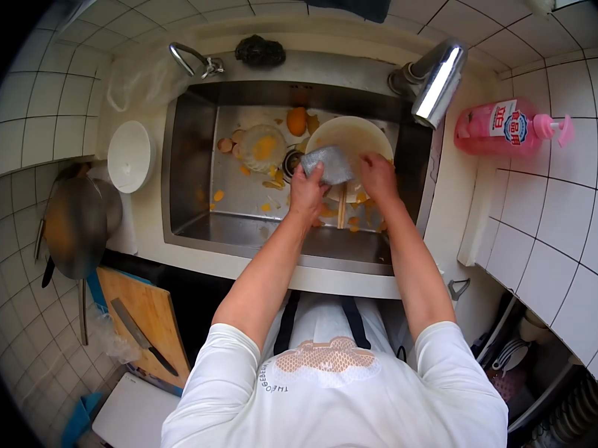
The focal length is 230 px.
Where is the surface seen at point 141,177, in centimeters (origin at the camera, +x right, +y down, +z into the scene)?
(-33.4, -9.9, 39.5)

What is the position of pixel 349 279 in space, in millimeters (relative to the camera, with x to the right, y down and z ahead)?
(106, 119, 469)

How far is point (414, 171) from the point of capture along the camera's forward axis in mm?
529

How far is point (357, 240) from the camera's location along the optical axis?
64.8 centimetres

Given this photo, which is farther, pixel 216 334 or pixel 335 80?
pixel 335 80

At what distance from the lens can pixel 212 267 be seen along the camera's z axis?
533 mm

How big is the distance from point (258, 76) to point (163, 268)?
48.3cm

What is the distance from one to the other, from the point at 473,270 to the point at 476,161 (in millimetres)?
261

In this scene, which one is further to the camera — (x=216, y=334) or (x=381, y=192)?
(x=381, y=192)

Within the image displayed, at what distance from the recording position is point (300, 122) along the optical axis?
0.550m

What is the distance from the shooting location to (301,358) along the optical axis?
0.264 m

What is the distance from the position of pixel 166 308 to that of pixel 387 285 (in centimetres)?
52.6

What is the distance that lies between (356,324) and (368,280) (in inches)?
3.91

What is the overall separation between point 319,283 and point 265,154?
356 mm

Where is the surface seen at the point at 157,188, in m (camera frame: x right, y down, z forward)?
(-0.333, -0.086, 0.461)

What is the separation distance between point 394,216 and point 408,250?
0.206 ft

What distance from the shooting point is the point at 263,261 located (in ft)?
1.138

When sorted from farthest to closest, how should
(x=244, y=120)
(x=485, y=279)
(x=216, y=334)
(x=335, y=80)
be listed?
(x=244, y=120) > (x=485, y=279) > (x=335, y=80) > (x=216, y=334)

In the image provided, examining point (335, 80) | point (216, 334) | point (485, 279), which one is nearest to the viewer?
point (216, 334)

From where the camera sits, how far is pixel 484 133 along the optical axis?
257 millimetres

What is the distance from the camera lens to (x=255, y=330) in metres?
0.297

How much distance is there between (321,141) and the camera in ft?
1.655
